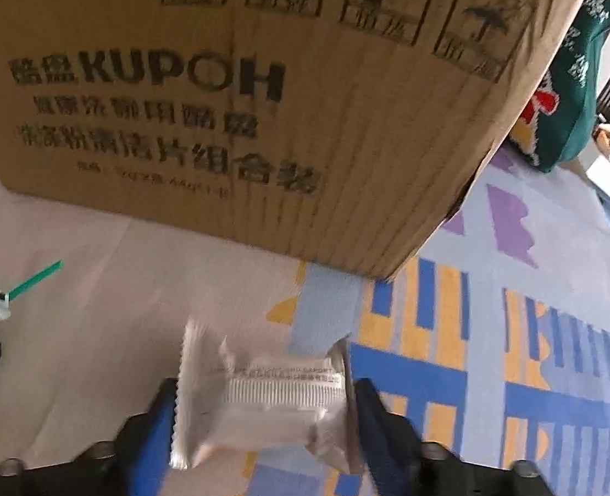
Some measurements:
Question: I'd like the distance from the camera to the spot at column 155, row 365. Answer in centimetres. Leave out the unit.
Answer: 11.6

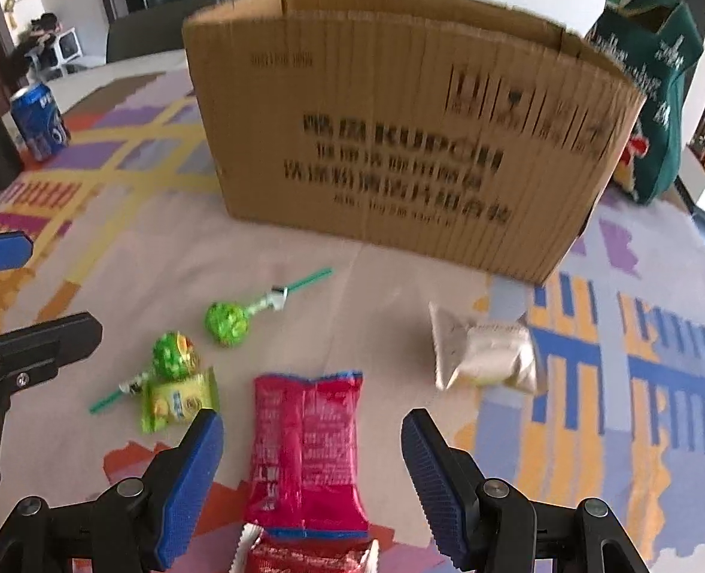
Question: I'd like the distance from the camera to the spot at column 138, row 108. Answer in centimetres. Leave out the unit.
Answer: 41.7

